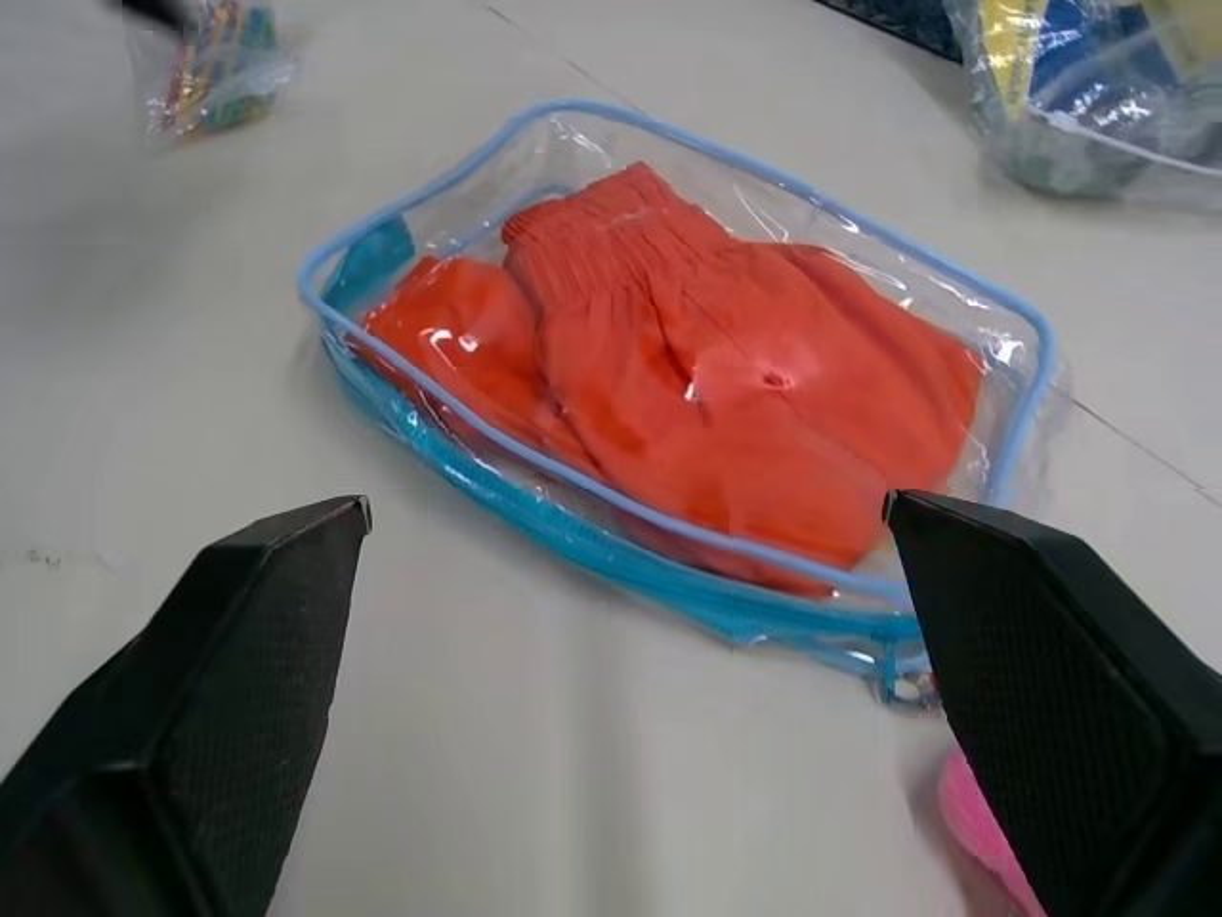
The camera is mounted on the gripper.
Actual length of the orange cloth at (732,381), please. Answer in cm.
17.7 cm.
